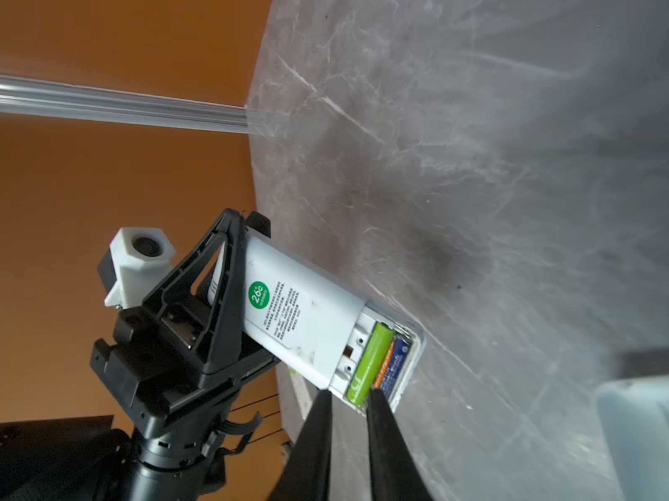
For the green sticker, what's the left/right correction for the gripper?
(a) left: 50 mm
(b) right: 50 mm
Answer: (a) left: 50 mm
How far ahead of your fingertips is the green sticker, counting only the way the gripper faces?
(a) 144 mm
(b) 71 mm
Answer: (b) 71 mm
